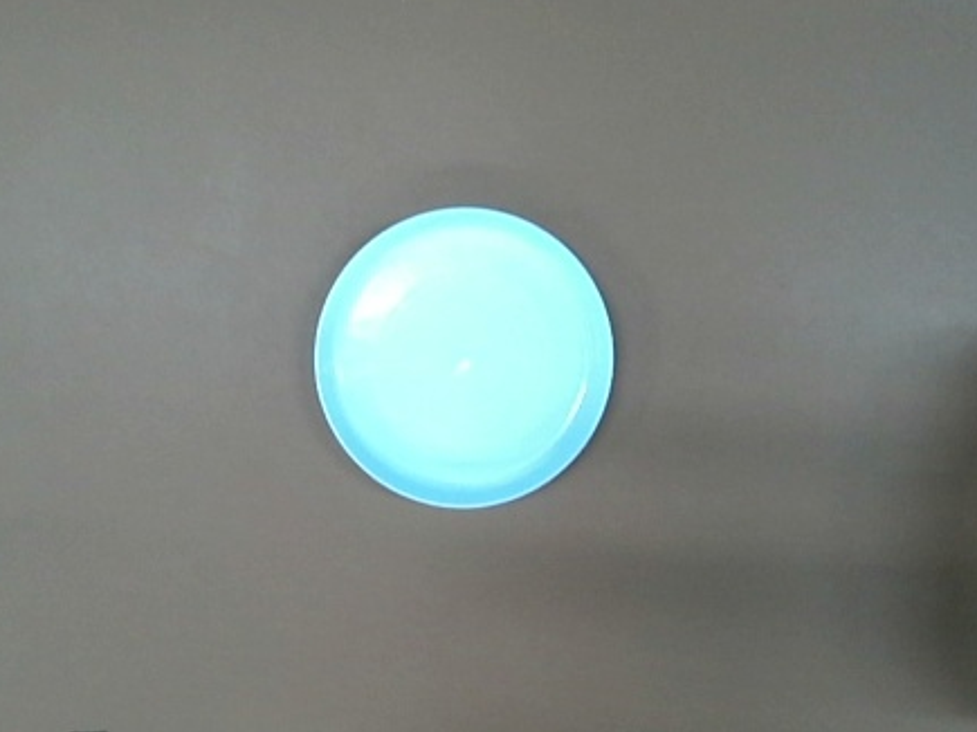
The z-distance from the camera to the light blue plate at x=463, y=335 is 55.5 centimeters.
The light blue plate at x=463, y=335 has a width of 18.6 centimeters.
